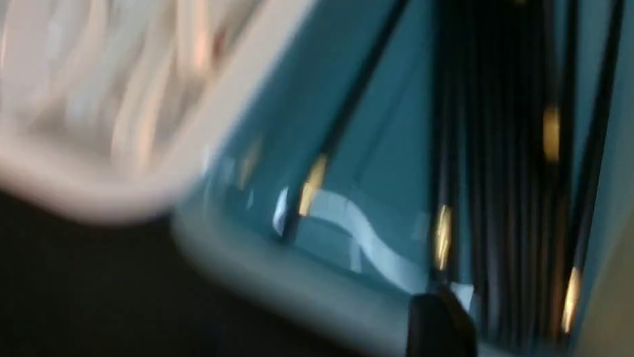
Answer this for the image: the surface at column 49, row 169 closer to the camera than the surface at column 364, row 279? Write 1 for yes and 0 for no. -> 1
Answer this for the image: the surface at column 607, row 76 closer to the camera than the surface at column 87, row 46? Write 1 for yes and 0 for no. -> 0
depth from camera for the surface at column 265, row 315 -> 28.8 cm
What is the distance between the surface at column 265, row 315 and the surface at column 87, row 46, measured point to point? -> 14.4 cm
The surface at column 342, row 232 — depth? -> 29.7 cm
